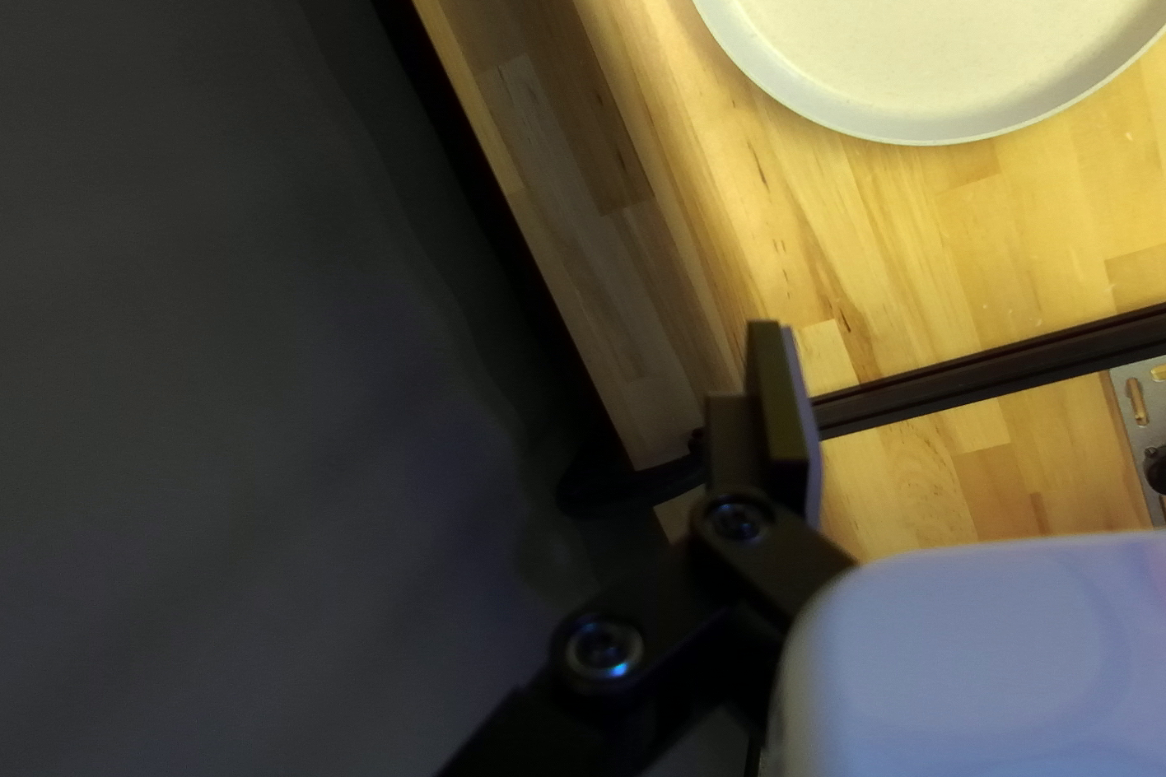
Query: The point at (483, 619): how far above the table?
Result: 7.2 cm
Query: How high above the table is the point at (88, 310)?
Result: 18.2 cm
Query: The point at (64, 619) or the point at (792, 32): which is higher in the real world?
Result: the point at (64, 619)
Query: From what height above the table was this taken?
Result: 46.5 cm
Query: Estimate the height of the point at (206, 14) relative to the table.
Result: 1.6 cm
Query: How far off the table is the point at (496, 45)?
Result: 0.0 cm
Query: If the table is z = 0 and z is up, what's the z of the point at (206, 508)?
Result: 18.8 cm
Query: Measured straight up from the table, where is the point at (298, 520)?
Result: 14.9 cm
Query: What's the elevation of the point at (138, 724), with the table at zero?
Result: 26.5 cm
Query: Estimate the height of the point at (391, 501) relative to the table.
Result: 8.7 cm
